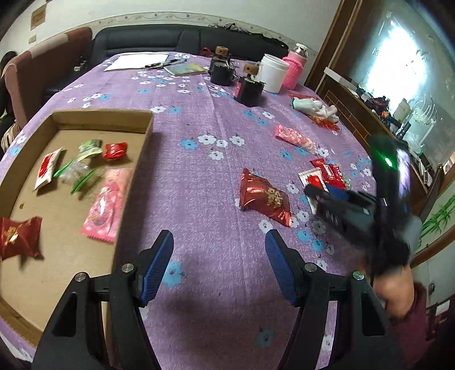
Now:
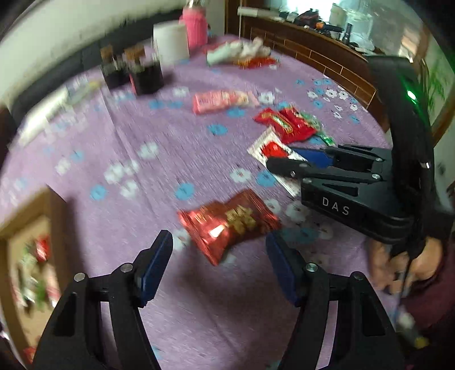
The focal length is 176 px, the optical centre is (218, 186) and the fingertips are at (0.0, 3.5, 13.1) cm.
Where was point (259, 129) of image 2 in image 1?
[311, 168]
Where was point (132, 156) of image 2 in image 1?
[225, 138]
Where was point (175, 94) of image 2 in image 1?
[264, 115]
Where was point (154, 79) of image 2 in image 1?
[254, 96]
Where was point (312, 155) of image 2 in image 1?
[335, 189]
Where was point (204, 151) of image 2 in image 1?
[275, 163]
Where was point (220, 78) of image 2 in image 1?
[298, 122]
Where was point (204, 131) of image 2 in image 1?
[277, 151]
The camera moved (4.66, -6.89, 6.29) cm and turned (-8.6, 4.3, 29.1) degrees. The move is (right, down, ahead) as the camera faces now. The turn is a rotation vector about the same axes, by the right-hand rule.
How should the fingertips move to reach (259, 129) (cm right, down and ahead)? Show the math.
Same point in image 1: (311, 168)
Lens distortion: too large to triangulate
Depth ≈ 21.5 cm
Right of the camera ≈ 5.2 cm
Down from the camera ≈ -7.4 cm
From the fingertips = (right, down, depth) - fingertips = (5.2, -7.4, 21.5) - (0.0, 3.5, 13.1) = (5.2, -10.9, 8.4) cm
Between the fingers? no
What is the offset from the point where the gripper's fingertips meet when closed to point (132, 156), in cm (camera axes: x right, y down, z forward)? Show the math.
Same point in image 1: (225, 138)
Lens distortion: too large to triangulate
Depth ≈ 19.3 cm
Right of the camera ≈ -10.5 cm
Down from the camera ≈ -3.7 cm
From the fingertips = (right, down, depth) - fingertips = (-10.5, -3.7, 19.3) - (0.0, 3.5, 13.1) = (-10.5, -7.2, 6.2) cm
Between the fingers? no
